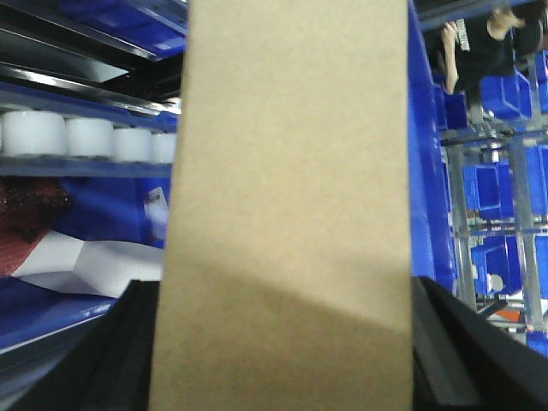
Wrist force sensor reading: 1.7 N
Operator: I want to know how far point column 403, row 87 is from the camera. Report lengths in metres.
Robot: about 0.094 m
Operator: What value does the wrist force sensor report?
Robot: 1.7 N
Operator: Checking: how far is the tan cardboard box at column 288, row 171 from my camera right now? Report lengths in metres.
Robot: about 0.093 m
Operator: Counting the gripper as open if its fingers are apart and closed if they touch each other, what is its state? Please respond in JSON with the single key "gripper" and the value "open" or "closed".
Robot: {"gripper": "open"}
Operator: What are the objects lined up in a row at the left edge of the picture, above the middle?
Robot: They are white, rounded cylindrical items resembling small jars.
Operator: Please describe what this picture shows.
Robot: A large, plain tan object fills the centre of the view between two dark gripper fingers, with shelves of blue bins, a row of white cylindrical items and a partly visible person in dark clothing behind it.
